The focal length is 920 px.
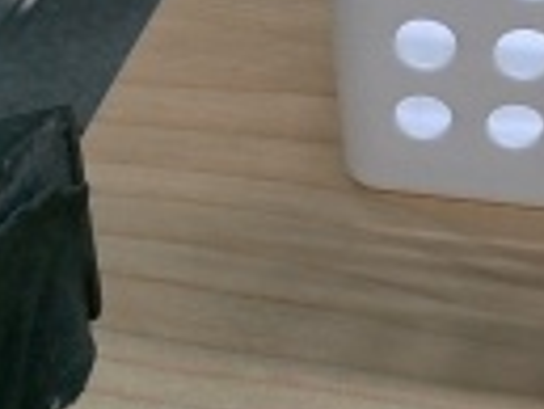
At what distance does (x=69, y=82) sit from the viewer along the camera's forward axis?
4.788ft

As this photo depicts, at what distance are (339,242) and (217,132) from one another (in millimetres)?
38

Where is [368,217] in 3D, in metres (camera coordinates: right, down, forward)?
(0.018, 0.002, 0.168)

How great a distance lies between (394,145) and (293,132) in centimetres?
3.1

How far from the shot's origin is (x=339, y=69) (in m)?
0.15

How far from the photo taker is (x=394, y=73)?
0.15 meters

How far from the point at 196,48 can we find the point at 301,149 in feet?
0.13

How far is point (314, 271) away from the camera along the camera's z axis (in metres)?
0.16

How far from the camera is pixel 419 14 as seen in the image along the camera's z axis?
134 millimetres

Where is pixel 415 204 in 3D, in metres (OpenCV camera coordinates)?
(0.027, 0.000, 0.169)

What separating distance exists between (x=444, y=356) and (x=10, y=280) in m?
0.09

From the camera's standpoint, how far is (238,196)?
0.17 m

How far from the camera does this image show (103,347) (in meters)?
0.15

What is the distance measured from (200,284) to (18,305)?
0.08 metres

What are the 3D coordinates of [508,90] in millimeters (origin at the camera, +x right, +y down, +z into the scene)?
(38, -18, 142)

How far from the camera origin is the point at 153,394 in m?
0.15

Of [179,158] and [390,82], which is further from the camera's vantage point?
[179,158]

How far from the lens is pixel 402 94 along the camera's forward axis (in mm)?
148
